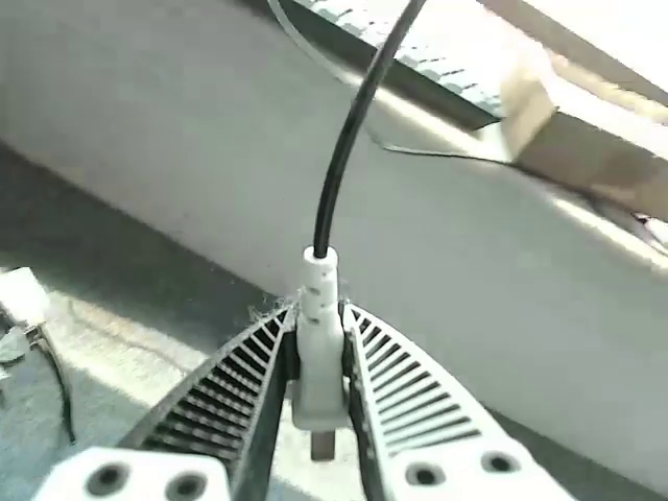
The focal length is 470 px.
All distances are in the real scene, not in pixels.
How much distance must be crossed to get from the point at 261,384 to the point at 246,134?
0.38m

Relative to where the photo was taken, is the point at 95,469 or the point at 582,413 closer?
the point at 95,469

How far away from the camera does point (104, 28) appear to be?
0.44m

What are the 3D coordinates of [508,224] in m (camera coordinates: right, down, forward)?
(0.149, -0.023, 0.403)

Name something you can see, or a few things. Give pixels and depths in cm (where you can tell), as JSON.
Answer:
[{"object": "metal prong", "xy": [323, 447]}, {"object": "white plug", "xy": [318, 375], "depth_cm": 12.4}]

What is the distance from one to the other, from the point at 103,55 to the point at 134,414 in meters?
0.33

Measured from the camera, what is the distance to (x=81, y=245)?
513 millimetres

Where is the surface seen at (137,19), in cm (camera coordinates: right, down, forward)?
(-17.5, -20.7, 42.1)

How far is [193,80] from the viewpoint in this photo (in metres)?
0.44

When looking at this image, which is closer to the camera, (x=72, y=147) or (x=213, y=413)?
(x=213, y=413)

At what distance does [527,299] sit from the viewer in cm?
44.0

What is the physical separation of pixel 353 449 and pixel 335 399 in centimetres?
36.3

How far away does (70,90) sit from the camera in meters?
0.49

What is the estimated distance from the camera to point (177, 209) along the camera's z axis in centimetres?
53.4

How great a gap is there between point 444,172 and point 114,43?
0.33 m

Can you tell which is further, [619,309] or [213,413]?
[619,309]

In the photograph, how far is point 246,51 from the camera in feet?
1.33

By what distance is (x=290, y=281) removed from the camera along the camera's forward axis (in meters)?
0.54
